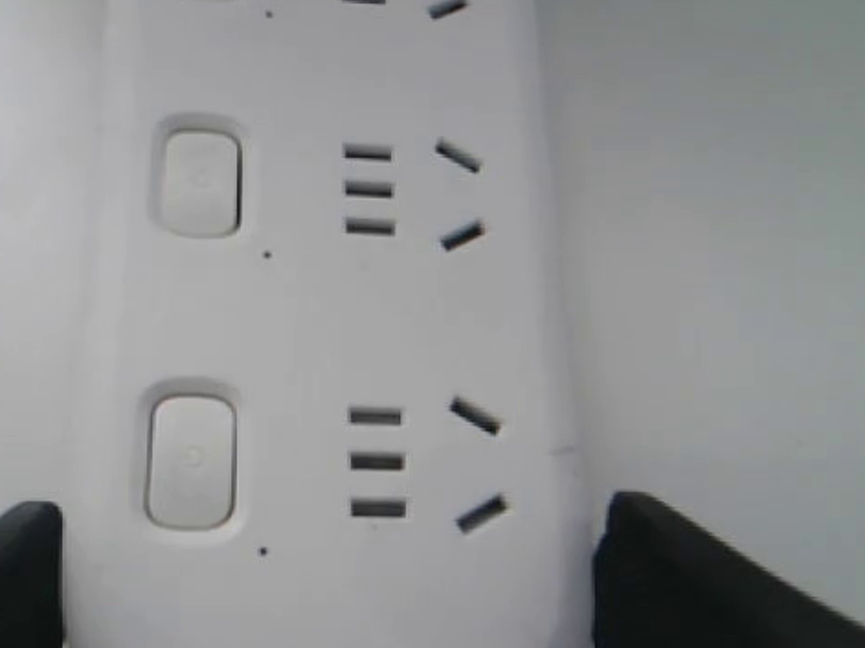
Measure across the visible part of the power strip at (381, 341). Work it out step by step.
Actual size ≈ 6.8 cm
Endpoints: (85, 341), (562, 341)
Apparent size = 562 − 85 = 477 px
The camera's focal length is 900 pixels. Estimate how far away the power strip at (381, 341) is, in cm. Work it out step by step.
Depth = focal length × actual size ÷ apparent size = 900 × 6.8 ÷ 477 = 12.8 cm
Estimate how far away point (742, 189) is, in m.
0.182
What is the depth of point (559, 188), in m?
0.175
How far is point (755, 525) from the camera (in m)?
0.159
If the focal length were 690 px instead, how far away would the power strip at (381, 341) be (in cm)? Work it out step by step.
Depth = focal length × actual size ÷ apparent size = 690 × 6.8 ÷ 477 = 9.8 cm
